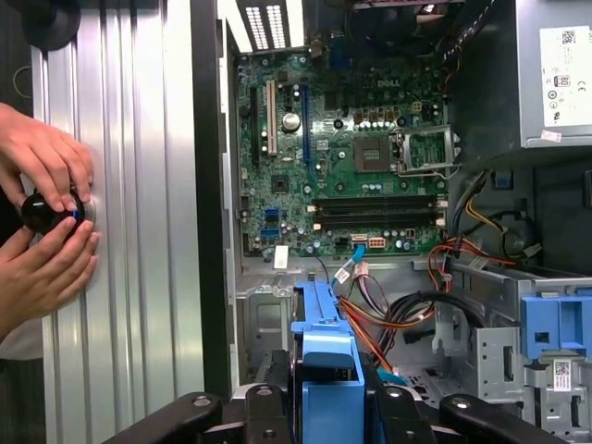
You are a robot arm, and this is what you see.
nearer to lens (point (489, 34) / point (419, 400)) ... point (419, 400)
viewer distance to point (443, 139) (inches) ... 16.6
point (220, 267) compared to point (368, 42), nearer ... point (220, 267)
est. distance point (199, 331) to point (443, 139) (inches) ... 14.9
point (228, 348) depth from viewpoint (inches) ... 11.4
